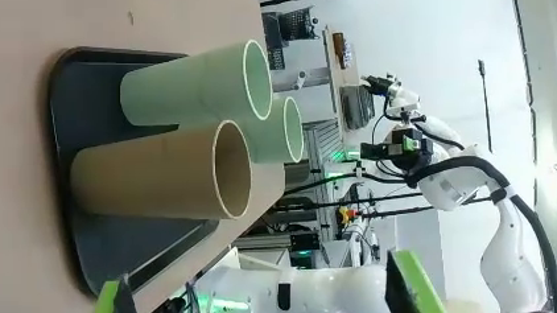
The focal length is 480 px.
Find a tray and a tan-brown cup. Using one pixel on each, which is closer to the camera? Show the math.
Tray: pixel (108, 247), depth: about 45.8 cm
Tan-brown cup: pixel (190, 174), depth: about 36.9 cm
Depths: 36.9 < 45.8
Closer: tan-brown cup
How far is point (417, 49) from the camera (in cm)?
329.7
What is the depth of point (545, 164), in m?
3.43
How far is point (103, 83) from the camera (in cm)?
49.5
